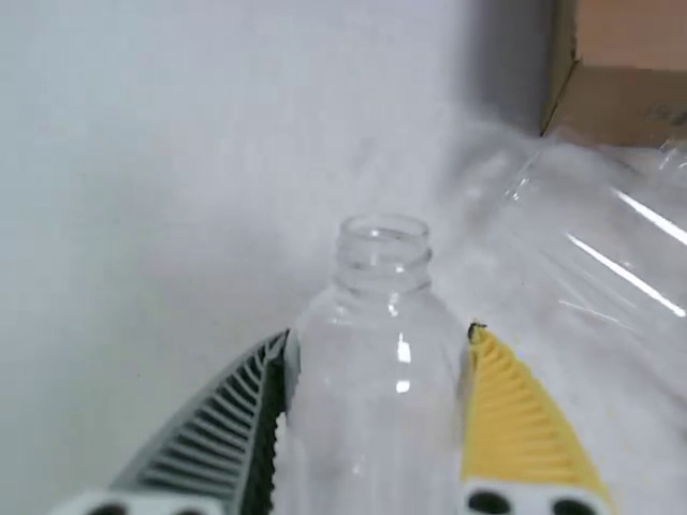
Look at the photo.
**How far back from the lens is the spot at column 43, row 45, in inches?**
Roughly 10.6 inches

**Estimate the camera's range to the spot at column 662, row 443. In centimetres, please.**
Roughly 17.0 centimetres

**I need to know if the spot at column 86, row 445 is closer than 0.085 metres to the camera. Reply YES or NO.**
NO

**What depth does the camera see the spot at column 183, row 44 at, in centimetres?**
Roughly 24.9 centimetres

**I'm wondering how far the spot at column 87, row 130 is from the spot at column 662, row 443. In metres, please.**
Roughly 0.288 metres

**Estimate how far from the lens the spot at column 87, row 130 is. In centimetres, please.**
Roughly 24.9 centimetres

